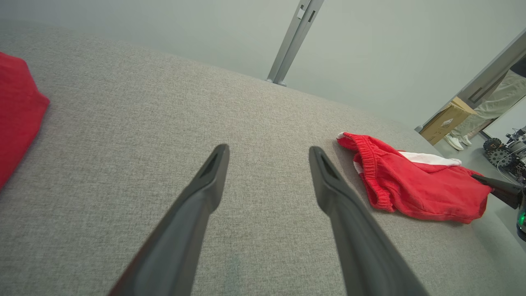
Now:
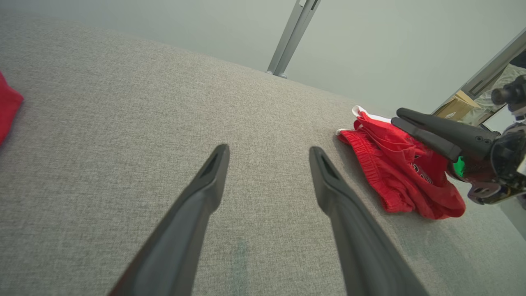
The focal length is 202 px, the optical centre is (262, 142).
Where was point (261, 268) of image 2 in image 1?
[258, 251]
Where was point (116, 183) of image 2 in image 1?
[131, 175]
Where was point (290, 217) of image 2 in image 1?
[284, 209]
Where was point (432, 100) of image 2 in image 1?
[428, 107]
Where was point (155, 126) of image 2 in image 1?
[164, 127]
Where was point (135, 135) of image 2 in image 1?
[147, 135]
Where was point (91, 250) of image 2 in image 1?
[111, 230]
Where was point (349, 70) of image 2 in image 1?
[346, 78]
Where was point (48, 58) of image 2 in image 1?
[69, 67]
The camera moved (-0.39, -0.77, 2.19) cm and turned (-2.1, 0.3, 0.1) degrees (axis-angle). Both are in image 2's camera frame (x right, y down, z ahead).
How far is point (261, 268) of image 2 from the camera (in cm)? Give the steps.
Same point in image 1: (258, 251)
Lens distortion: small
Without the rotation = (258, 251) rotated by (2.1, -0.3, -0.1) degrees = (257, 242)
Parallax in y = 242 − 268 = -26 px
Pixels from centre = 242 − 142 = 100 px
Depth = (focal length × move down − pixels from centre × move ahead) / parallax = (202 × (-0.77) − 100 × 2.19) / (-26) = (-155.54 − 219) / (-26) = -374.54 / (-26) = 14.4 cm
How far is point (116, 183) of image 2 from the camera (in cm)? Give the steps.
Same point in image 1: (131, 175)
Lens distortion: small
Without the rotation = (131, 175) rotated by (2.1, -0.3, -0.1) degrees = (130, 168)
Parallax in y = 168 − 183 = -15 px
Pixels from centre = 168 − 142 = 26 px
Depth = (focal length × move down − pixels from centre × move ahead) / parallax = (202 × (-0.77) − 26 × 2.19) / (-15) = (-155.54 − 56.94) / (-15) = -212.48 / (-15) = 14.2 cm
